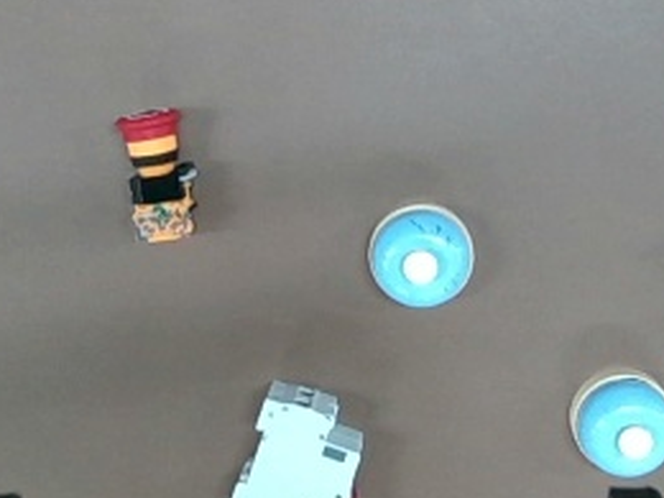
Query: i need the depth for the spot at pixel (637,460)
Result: 59.7 cm
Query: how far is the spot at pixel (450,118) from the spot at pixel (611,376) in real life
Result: 19.1 cm
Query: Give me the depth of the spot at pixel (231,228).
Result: 62.4 cm
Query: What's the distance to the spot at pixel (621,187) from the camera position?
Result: 59.8 cm
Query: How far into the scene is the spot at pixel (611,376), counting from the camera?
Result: 62.2 cm
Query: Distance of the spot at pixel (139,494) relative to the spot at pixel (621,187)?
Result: 36.6 cm
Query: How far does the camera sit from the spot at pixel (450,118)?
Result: 59.9 cm
